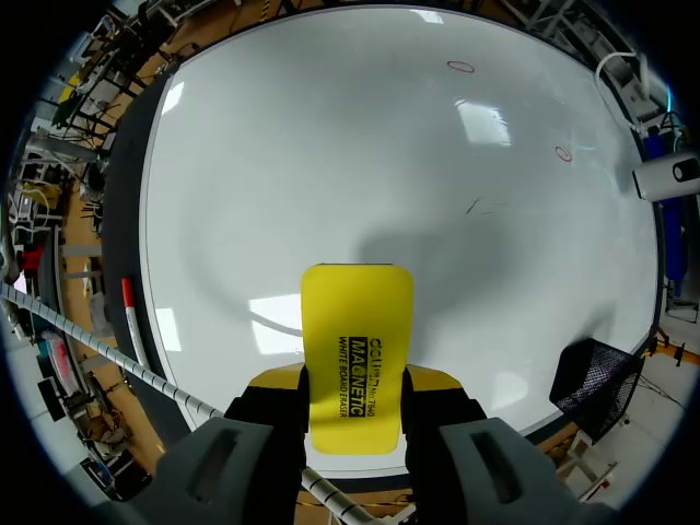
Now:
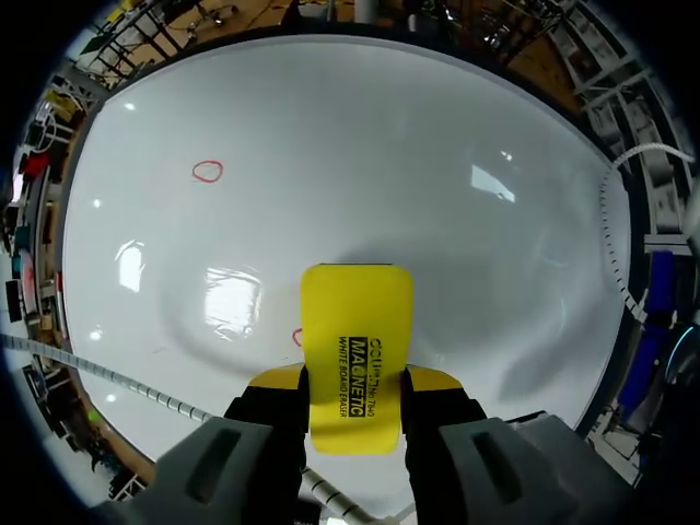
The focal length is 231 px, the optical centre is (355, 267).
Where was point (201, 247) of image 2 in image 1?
[490, 105]
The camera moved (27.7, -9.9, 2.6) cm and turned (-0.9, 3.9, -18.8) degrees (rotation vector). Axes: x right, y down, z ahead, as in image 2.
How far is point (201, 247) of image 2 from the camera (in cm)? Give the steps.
In image 1: (490, 105)
Lens distortion: too large to triangulate
Estimated depth: about 13.8 cm
